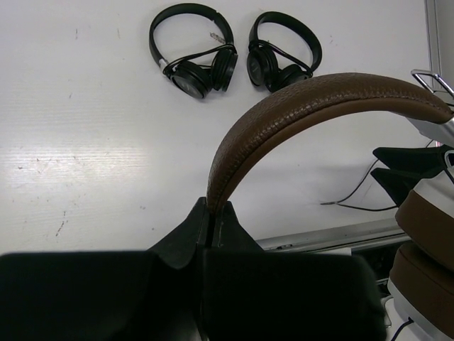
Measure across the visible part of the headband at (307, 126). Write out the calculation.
Physical span ≈ 9.0 cm
Edges: (212, 164), (416, 85)
Apparent span = √((416 − 212)² + (164 − 85)²) = 219 px
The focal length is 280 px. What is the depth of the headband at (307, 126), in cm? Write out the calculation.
Depth = focal length × physical span / apparent span = 280 × 9.0 / 219 = 11.5 cm
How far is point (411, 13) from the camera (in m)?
0.678
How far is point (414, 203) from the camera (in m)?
0.171
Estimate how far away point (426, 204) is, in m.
0.164
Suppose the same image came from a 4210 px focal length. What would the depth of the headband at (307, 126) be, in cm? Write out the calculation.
Depth = focal length × physical span / apparent span = 4210 × 9.0 / 219 = 173.0 cm
